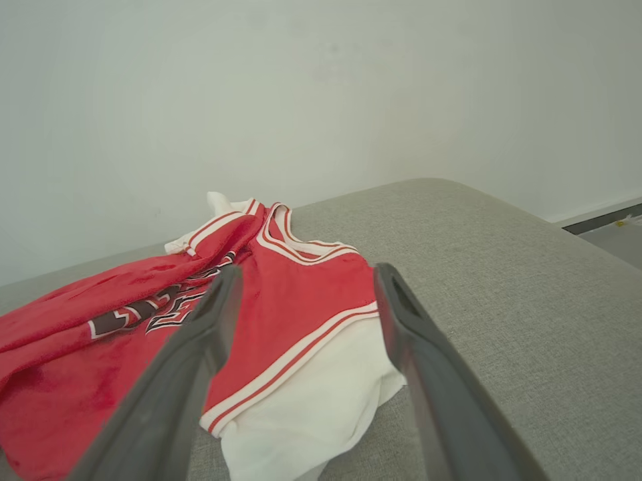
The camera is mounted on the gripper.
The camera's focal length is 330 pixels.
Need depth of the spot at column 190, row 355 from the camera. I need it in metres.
0.073 m

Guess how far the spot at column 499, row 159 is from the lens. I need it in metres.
0.715 m

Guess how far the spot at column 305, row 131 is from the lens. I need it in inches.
24.0 in

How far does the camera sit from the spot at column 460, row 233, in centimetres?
34.6 cm

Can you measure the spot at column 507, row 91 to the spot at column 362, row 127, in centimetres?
30.2 cm

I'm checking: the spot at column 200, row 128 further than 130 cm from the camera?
nope

